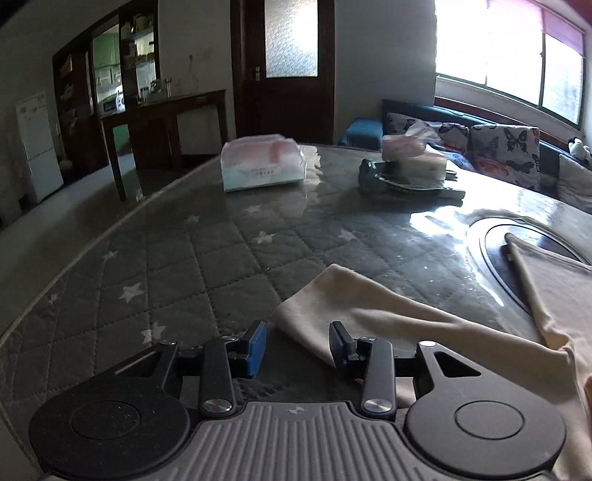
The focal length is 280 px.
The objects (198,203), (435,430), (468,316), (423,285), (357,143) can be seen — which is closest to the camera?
(435,430)

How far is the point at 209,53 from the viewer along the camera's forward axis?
181.0 cm

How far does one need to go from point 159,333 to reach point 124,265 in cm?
11.3

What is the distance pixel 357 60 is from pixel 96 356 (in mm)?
2227

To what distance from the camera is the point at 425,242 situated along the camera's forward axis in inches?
11.07

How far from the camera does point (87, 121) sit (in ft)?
8.443

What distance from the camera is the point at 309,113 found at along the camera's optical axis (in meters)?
2.124

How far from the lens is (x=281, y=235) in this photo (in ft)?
0.953

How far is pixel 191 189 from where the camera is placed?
0.398m

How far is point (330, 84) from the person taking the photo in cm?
181.0

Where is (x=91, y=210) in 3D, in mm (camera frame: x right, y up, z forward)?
(-1866, 451, 1949)

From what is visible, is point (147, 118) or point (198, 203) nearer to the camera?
point (198, 203)

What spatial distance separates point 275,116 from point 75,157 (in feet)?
9.923

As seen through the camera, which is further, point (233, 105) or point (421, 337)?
point (233, 105)

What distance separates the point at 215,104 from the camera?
2.028 metres

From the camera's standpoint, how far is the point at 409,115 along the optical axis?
1.655 metres

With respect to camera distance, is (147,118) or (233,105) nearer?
(147,118)

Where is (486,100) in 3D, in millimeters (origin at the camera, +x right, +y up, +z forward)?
(1820, 1538, 1837)

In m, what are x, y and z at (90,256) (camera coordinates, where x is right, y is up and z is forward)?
(-0.254, 0.005, 0.266)

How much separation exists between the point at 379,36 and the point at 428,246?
2.082m

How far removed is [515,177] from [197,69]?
2739mm

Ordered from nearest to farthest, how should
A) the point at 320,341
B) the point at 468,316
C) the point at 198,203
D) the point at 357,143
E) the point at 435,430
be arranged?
the point at 435,430 < the point at 320,341 < the point at 468,316 < the point at 198,203 < the point at 357,143

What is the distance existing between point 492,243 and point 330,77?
2.039 m
